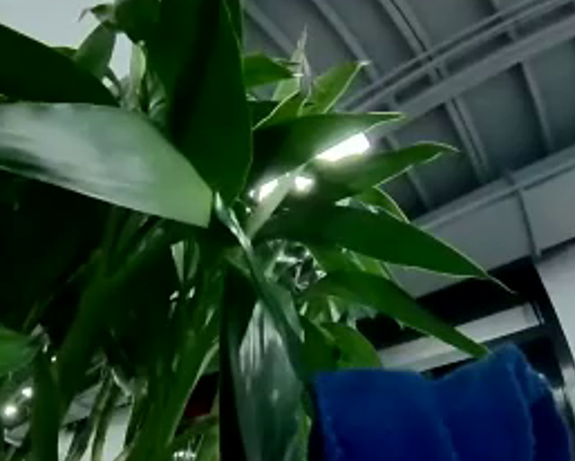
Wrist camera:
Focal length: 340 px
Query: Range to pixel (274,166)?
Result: About 1.1 ft
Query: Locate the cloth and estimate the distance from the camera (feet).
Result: (430,450), 0.2 ft
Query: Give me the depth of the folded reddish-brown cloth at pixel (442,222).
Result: Not in the image
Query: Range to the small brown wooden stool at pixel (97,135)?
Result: No small brown wooden stool in this image
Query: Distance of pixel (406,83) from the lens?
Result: About 6.6 ft
